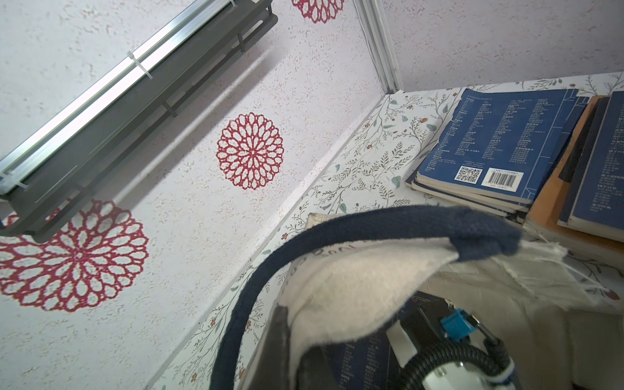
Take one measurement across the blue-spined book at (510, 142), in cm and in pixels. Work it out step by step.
True size ≈ 15.4 cm
Edge pixels: (454, 111), (551, 166)
Size in pixels = √((551 − 454)² + (166 − 111)²) = 112 px
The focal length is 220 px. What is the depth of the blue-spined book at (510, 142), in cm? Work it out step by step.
Distance = focal length × true size ÷ size in pixels = 220 × 15.4 ÷ 112 = 30.2 cm
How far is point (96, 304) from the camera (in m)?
0.425
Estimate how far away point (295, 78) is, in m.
0.517
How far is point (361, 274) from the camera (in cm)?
8.1
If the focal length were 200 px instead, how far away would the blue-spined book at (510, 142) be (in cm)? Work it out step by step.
Distance = focal length × true size ÷ size in pixels = 200 × 15.4 ÷ 112 = 27.5 cm
